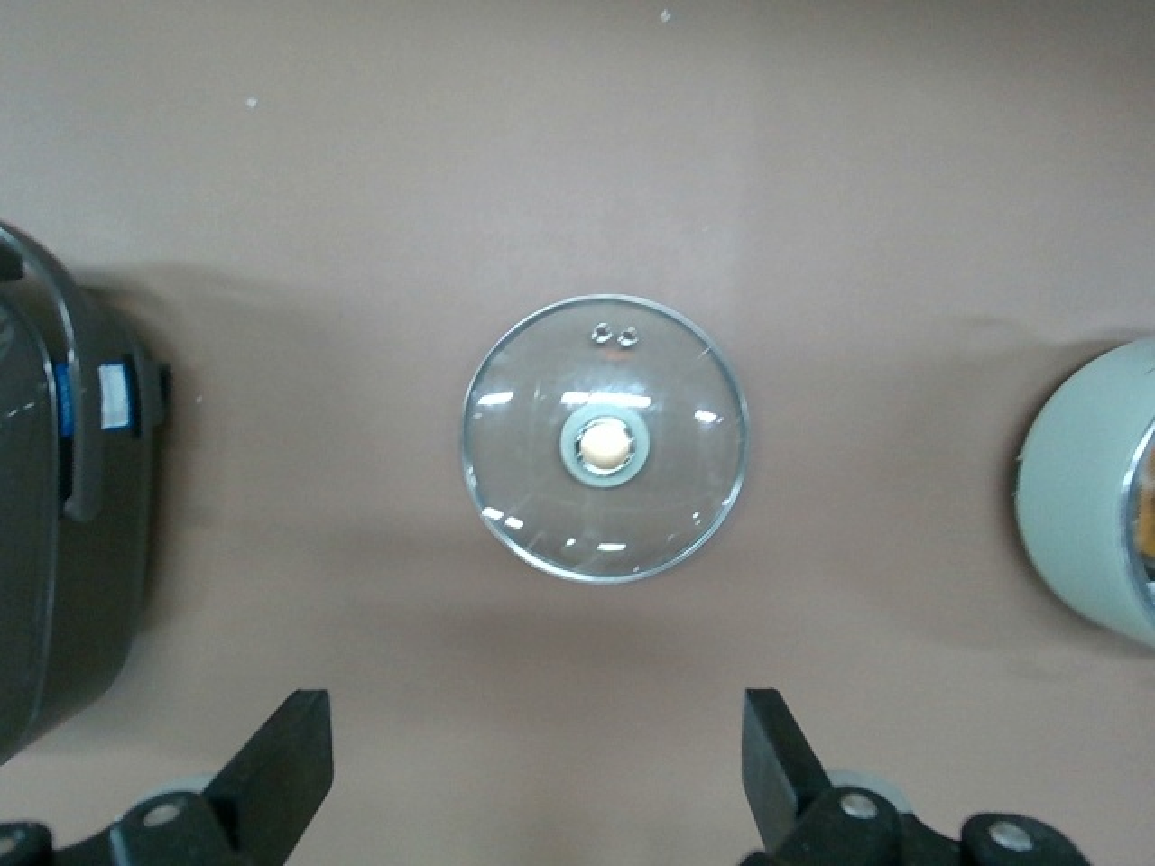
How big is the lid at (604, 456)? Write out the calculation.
True span ~ 23.8 cm
Edges: (604, 296), (604, 581)
Span in pixels = 581 - 296 = 285 px
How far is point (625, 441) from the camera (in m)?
0.530
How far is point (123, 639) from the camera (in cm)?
53.9
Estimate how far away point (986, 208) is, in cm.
56.8
